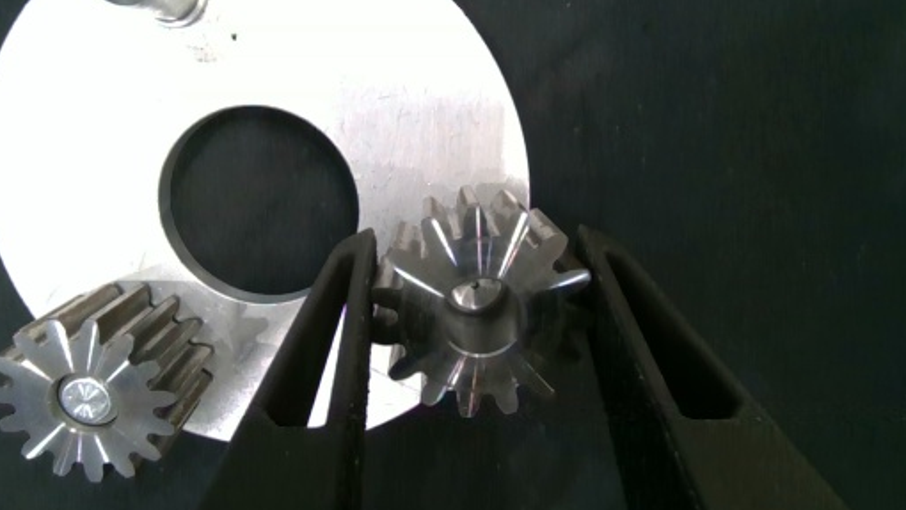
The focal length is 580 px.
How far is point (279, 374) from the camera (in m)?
0.083
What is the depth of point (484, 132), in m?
0.144
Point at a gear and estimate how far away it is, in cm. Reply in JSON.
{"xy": [103, 363], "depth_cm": 13.0}
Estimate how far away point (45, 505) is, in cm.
17.9
